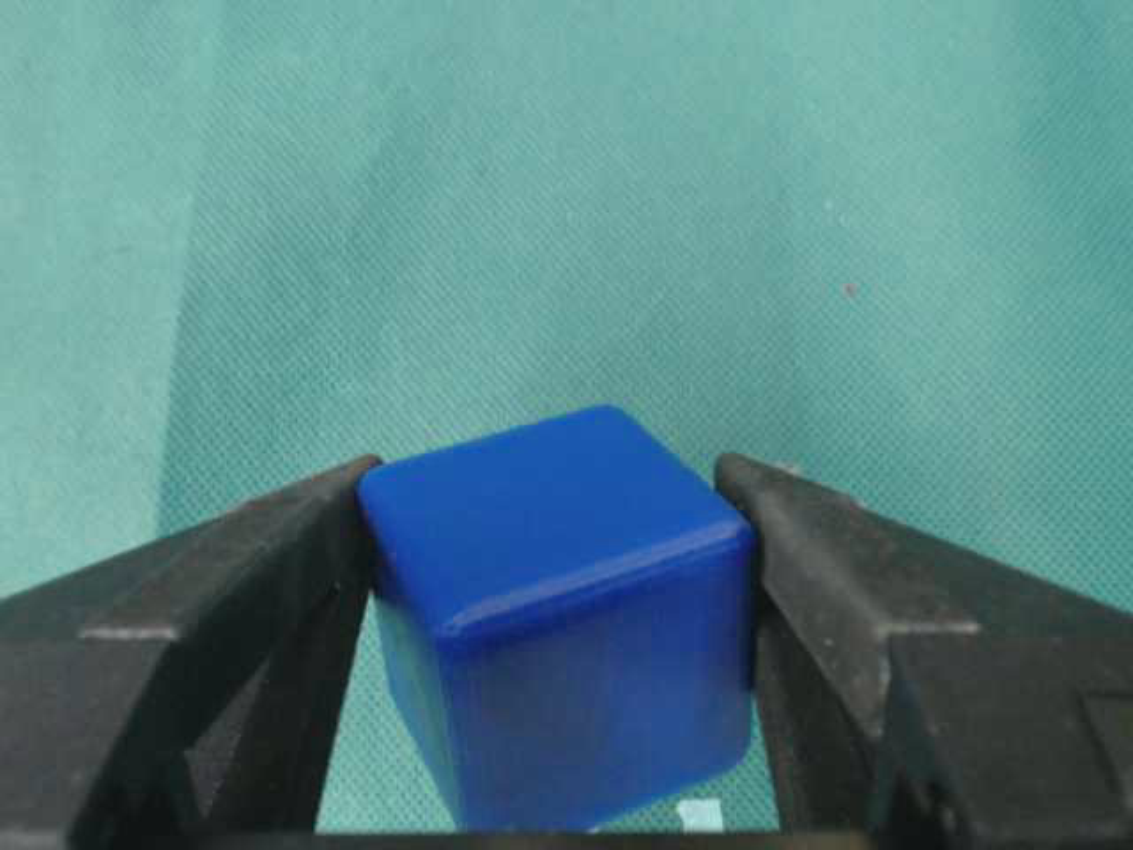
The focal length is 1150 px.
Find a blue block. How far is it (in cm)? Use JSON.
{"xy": [563, 611], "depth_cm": 11.6}
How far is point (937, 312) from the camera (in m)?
0.22
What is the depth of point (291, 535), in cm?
12.0
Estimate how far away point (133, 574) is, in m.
0.10
